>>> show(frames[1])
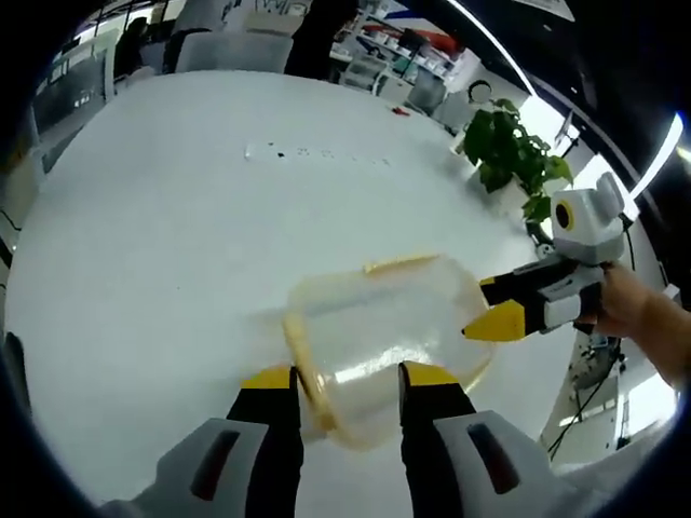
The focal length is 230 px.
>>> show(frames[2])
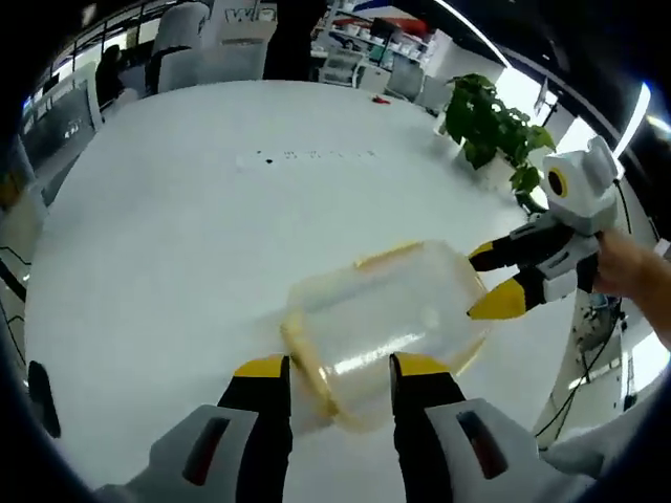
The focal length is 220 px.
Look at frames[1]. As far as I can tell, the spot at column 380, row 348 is 20.5 cm from the camera.
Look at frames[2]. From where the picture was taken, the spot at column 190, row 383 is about 13.3 cm away.
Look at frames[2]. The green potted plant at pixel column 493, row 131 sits 38.9 cm from the camera.
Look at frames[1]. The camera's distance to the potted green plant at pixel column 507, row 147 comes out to 41.3 cm.
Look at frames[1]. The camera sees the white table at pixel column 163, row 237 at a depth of 17.3 cm.
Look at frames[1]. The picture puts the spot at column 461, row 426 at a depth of 5.0 cm.
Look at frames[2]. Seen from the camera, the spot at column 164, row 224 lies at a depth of 20.7 cm.
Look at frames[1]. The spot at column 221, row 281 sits 18.1 cm from the camera.
